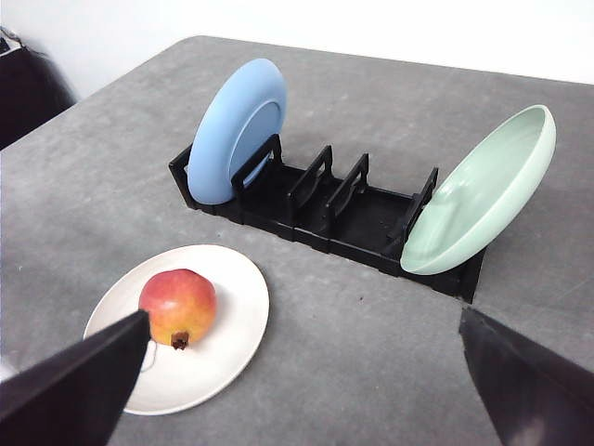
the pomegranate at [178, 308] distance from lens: 16.1 in.
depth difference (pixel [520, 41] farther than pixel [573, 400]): 24.5 in.
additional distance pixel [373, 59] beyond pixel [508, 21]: 6.4 in.
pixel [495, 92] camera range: 27.6 in.
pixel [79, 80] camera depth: 61.7 in.
